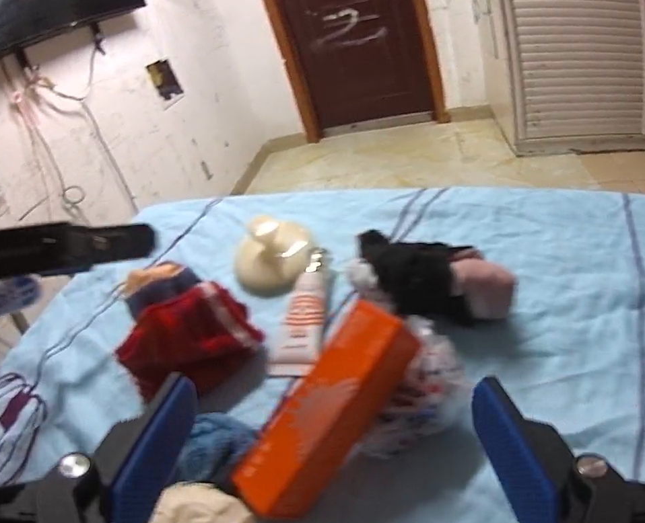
Seen from the camera, the spot at (558, 351) lies further off than the orange box near (326, 413) by about 3.4 cm.
The distance between the lens and the table near (629, 326) is 16.8 cm.
Relative to the camera, the cream lid near (269, 259) sits at a depth of 27.6 cm.
The black sock near (421, 272) lies at roughly 19.8 cm from the camera.
The real-world distance between the spot at (449, 62) and the table near (629, 326) is approximately 241.2 cm.
Between the spot at (575, 41) and the spot at (365, 477), the one that comes first in depth is the spot at (365, 477).
The white tube near (306, 319) lies at roughly 22.9 cm from the camera.
